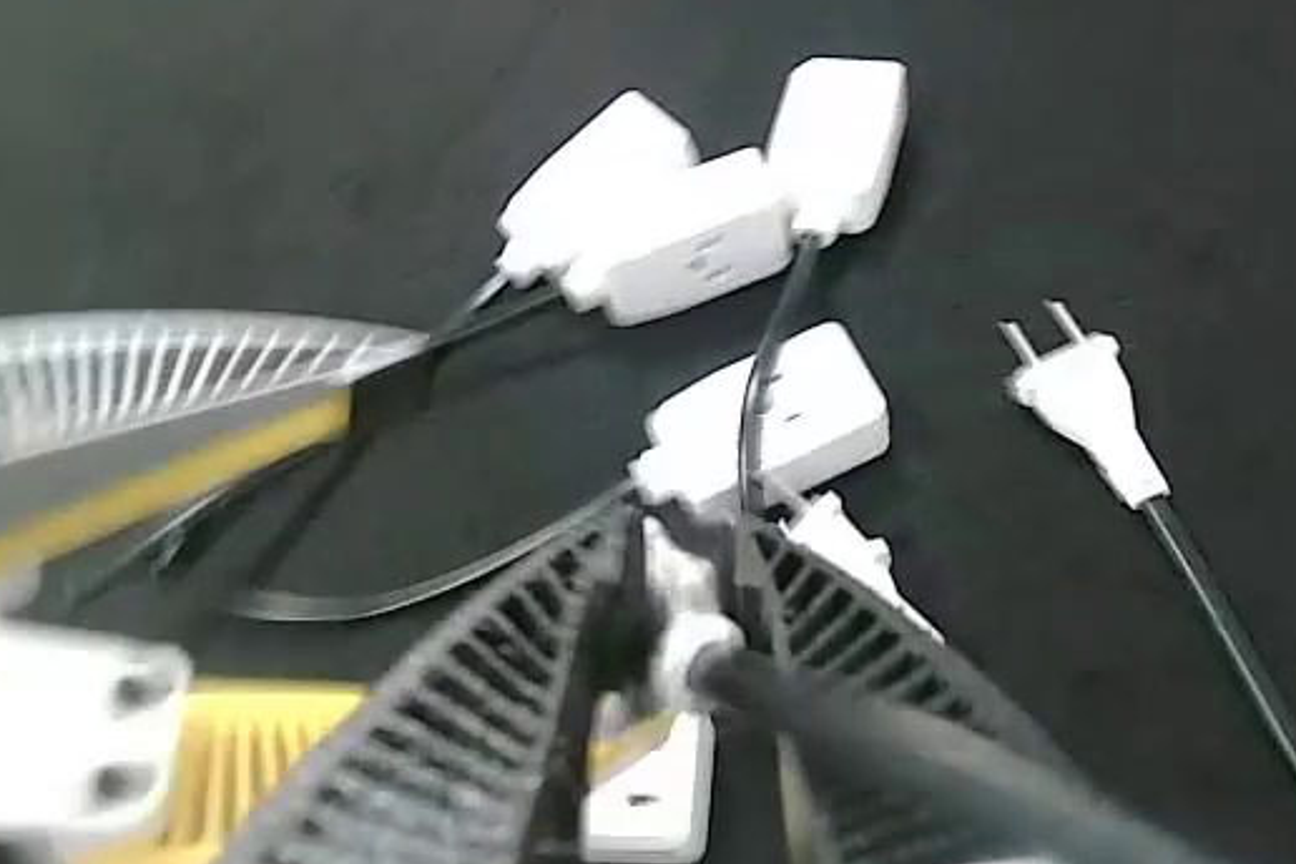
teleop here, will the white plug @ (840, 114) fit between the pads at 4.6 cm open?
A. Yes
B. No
A.
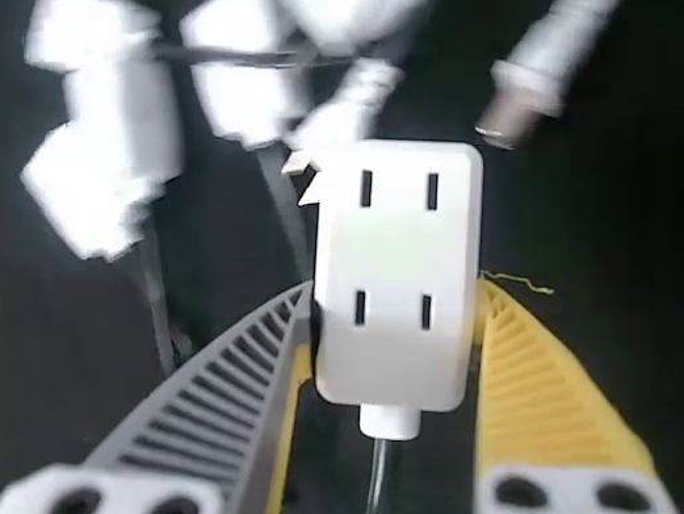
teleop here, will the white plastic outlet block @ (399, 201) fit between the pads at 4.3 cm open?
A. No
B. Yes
B.
